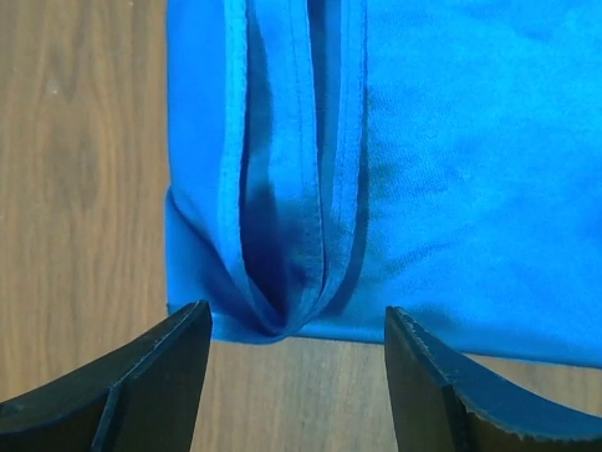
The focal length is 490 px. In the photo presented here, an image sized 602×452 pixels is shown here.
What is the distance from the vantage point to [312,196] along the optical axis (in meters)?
0.17

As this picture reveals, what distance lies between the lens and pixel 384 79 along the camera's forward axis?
0.17 m

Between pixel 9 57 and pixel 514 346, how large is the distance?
253 millimetres

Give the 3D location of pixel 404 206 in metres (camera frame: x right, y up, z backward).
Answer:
(0.038, 0.007, -0.177)

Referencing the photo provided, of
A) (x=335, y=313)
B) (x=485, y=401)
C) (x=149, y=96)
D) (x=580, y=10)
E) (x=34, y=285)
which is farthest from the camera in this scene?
(x=34, y=285)

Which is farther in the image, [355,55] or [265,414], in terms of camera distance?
[265,414]

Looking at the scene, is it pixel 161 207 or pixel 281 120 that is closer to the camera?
pixel 281 120

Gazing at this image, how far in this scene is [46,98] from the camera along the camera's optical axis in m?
0.23

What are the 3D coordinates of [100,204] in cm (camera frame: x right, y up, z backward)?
(-9.3, 1.0, -22.7)

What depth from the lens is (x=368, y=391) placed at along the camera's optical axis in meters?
0.20

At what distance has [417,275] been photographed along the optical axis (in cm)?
17.9

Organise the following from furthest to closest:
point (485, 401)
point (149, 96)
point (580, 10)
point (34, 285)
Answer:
point (34, 285), point (149, 96), point (580, 10), point (485, 401)

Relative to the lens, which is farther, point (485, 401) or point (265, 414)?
point (265, 414)

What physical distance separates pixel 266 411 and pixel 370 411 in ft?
0.15

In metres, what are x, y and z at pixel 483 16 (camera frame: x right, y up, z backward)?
(0.061, 0.070, -0.160)

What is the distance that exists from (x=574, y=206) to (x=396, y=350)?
3.36 inches

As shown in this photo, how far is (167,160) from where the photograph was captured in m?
0.21

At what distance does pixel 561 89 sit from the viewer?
6.10 inches

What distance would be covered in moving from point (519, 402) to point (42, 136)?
0.23 metres

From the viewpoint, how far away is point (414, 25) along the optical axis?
0.17m

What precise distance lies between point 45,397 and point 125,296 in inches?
6.16

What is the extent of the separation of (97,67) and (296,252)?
0.419ft

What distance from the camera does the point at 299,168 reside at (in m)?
0.16
